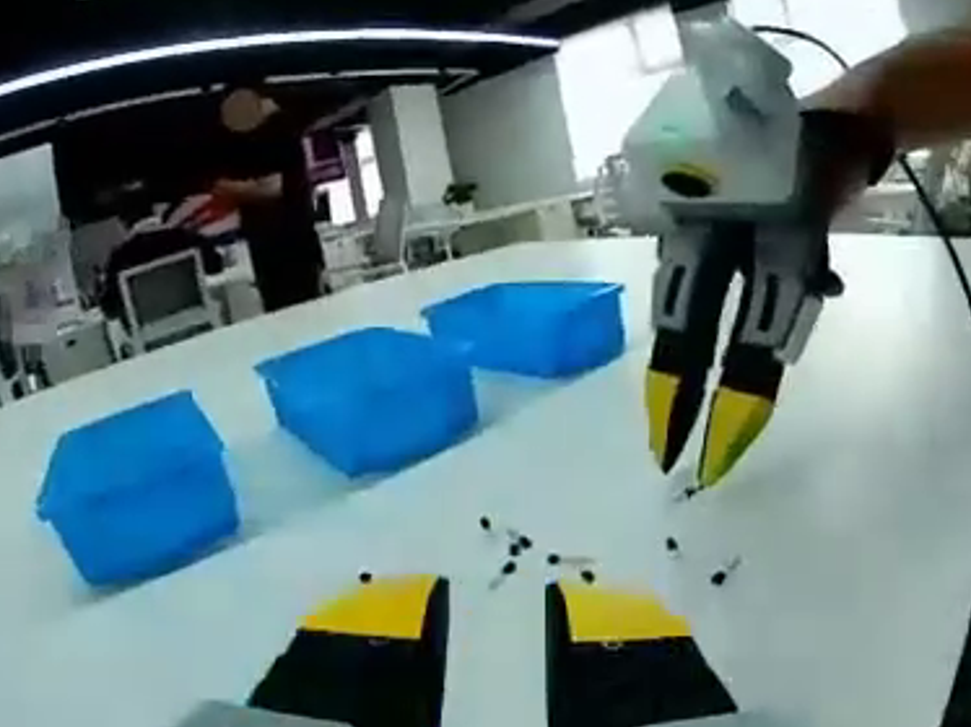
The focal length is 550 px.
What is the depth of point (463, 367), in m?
0.368
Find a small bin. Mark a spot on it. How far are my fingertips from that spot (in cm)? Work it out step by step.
Where the fingertips would meet: at (471, 546), depth ≈ 12.4 cm
Small bin: at (520, 328), depth ≈ 44.1 cm
Ahead = object depth - fingertip depth = 44.1 - 12.4 = 31.7 cm
Right of the fingertips ≈ 3.4 cm
Down from the fingertips ≈ -5.6 cm
Distance = sqrt(ahead^2 + right^2 + down^2) = sqrt(31.7^2 + 3.4^2 + (-5.6)^2) = 32.4 cm
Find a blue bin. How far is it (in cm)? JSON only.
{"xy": [138, 492], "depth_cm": 24.2}
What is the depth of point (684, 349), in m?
0.251
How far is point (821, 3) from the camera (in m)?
3.226
